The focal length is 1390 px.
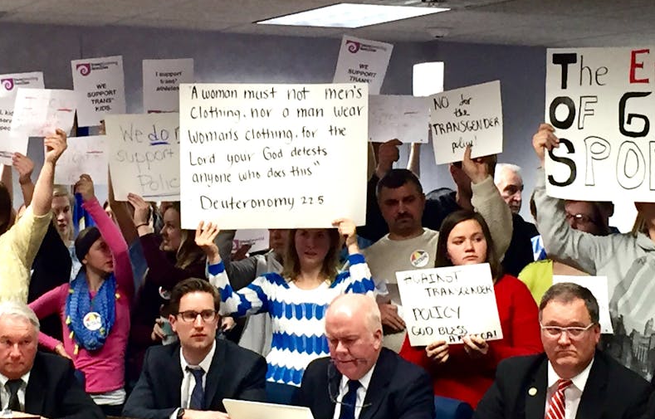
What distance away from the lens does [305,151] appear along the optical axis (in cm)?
489

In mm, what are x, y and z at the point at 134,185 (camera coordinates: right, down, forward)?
(-762, -95, 5476)

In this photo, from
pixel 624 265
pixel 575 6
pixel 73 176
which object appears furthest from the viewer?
pixel 575 6

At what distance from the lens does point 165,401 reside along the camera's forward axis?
14.2 feet

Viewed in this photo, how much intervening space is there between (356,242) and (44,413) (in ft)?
4.05

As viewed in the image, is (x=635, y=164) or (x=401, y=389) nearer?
(x=401, y=389)

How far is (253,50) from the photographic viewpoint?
9.44 meters

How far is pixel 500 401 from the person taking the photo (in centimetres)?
381

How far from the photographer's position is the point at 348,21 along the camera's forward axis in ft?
28.7

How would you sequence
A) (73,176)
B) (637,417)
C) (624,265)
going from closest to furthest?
(637,417), (624,265), (73,176)

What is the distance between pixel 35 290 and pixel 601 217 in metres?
2.35

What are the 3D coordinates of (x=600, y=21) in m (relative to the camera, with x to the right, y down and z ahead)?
(1.64, -1.13, 8.45)

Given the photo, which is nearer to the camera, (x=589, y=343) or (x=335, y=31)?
(x=589, y=343)

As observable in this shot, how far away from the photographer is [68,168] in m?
5.94

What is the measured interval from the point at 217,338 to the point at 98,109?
6.64ft

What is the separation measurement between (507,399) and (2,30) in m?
5.83

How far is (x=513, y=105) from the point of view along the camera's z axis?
9963 mm

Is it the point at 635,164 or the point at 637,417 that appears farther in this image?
the point at 635,164

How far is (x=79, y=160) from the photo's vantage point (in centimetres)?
597

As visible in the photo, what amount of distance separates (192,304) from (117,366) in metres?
0.99

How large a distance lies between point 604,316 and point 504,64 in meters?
5.90

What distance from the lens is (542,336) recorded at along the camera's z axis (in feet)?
12.3

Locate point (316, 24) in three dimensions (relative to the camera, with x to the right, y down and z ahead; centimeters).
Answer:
(-7, -117, 881)
